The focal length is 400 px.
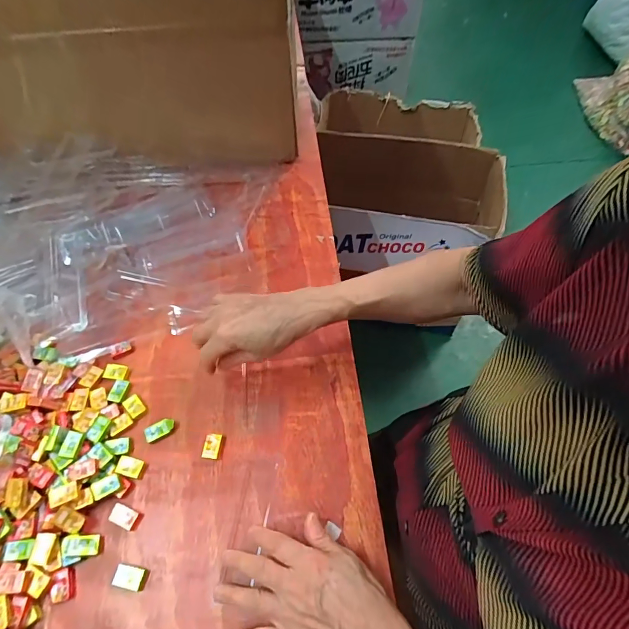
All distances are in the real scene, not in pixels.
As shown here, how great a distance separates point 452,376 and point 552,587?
933 mm

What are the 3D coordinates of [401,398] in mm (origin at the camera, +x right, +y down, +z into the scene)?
(251, 246, 1136)

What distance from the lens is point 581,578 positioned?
8.74 inches

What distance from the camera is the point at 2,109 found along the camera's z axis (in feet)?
1.735

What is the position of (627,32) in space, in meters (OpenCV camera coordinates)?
(1.529, -1.369, 2.063)

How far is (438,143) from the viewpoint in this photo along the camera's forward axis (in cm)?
114.2

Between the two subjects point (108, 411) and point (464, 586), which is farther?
point (108, 411)

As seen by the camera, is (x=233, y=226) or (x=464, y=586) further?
(x=233, y=226)

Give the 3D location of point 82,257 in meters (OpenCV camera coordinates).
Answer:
(-0.300, -0.071, 0.512)

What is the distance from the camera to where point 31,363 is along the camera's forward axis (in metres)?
0.449

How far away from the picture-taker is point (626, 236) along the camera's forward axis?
0.745ft

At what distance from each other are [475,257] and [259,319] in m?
0.214

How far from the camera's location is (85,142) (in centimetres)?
57.2

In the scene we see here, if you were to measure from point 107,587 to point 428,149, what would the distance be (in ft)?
3.891

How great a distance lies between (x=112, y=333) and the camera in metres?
0.473

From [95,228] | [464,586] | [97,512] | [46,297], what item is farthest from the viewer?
[95,228]

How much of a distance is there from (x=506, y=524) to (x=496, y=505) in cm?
2.4

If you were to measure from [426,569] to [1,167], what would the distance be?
74.1 cm

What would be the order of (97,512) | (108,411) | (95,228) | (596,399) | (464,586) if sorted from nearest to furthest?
(596,399) → (464,586) → (97,512) → (108,411) → (95,228)

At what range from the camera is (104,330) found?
0.472 m

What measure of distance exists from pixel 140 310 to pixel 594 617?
0.489m

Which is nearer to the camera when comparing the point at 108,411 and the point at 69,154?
the point at 108,411

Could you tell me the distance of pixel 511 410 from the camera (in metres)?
0.288
